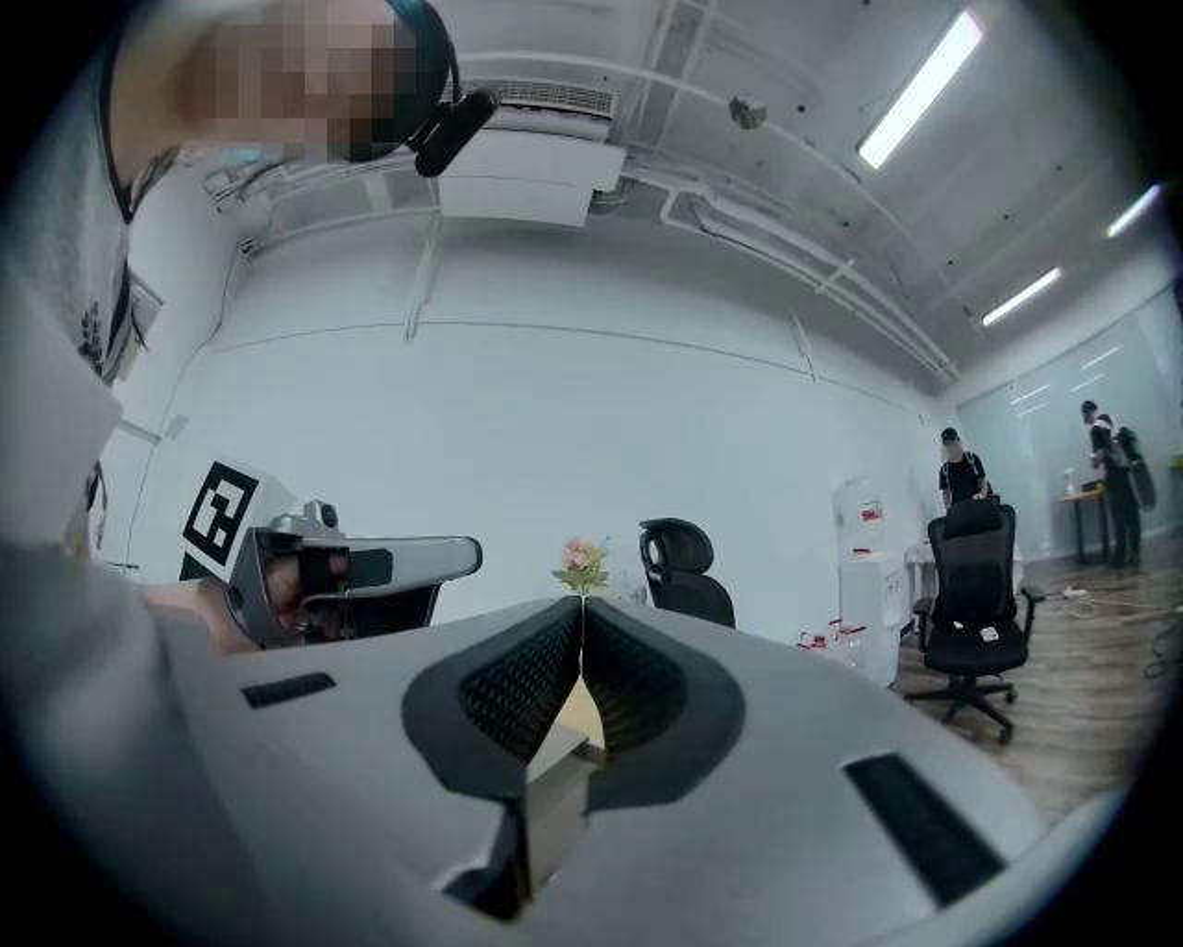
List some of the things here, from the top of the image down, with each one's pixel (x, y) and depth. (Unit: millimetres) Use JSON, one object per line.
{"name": "black office chair", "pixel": [677, 555], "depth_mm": 784}
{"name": "pink flower bouquet", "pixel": [583, 570], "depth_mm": 655}

